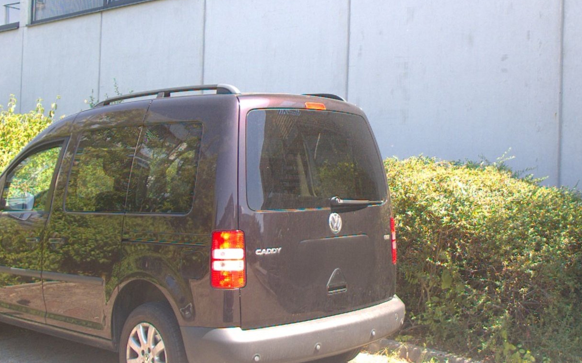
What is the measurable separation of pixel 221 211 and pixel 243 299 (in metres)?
0.47

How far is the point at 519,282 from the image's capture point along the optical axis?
5583 millimetres

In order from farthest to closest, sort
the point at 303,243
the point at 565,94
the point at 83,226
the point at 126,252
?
the point at 565,94 > the point at 83,226 > the point at 126,252 > the point at 303,243

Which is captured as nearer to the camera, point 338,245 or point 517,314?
point 338,245

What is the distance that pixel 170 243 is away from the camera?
450 centimetres

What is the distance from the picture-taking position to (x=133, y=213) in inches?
185

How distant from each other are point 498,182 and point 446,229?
935mm

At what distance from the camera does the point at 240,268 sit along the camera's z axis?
4285 millimetres

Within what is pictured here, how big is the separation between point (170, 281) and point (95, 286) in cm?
84

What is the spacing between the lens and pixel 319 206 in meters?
4.53

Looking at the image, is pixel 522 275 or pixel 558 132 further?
pixel 558 132

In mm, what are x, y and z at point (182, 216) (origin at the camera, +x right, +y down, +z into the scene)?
(-625, 190, 4493)

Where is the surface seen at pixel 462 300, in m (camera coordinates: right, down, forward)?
(1.30, 0.86, 5.88)

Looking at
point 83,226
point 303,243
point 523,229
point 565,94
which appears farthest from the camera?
point 565,94

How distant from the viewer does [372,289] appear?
4.87 m

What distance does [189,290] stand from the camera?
14.2 ft

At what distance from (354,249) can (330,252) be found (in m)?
0.23

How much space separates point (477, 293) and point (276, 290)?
80.5 inches

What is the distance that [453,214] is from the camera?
578cm

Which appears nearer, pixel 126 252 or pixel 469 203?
pixel 126 252

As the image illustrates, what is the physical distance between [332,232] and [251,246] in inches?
21.1

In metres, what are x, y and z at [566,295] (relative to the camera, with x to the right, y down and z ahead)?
(1.97, 0.78, 5.51)

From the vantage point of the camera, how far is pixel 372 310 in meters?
4.78
